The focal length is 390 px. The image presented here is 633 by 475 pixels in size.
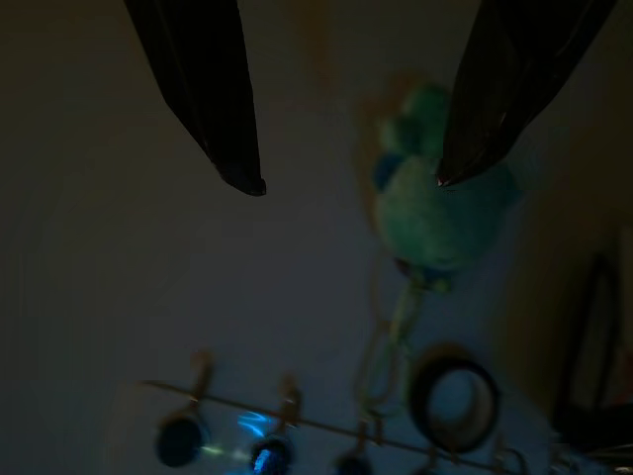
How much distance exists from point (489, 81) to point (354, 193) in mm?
139

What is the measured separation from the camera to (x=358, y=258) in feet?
0.716

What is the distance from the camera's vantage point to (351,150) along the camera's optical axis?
0.729 ft

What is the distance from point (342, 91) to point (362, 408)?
6.97 inches

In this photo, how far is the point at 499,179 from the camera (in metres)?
0.199

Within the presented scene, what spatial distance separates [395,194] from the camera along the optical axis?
0.613ft

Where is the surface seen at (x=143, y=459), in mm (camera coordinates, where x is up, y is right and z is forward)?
(-104, -83, 186)

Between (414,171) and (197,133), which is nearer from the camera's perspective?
(197,133)

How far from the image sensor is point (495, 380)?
23.0 cm

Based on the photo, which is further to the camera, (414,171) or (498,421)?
(498,421)

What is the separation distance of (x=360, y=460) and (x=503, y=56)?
0.668 ft

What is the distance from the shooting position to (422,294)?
224 mm

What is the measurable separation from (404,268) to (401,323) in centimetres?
3.1

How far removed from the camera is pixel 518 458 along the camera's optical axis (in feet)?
0.752

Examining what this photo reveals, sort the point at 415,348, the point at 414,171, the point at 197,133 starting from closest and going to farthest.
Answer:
the point at 197,133 < the point at 414,171 < the point at 415,348

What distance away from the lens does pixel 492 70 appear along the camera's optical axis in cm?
8.1

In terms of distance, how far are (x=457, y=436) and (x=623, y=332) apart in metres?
0.126

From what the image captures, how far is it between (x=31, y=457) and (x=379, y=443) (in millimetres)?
168

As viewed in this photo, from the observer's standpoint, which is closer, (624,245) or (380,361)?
(380,361)

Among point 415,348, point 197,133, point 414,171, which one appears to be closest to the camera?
point 197,133

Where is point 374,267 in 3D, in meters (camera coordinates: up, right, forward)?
(-0.014, 0.032, 0.220)

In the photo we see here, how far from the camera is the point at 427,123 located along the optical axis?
0.192 m

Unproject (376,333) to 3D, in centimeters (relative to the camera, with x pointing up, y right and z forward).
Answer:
(-5.0, 3.3, 21.6)
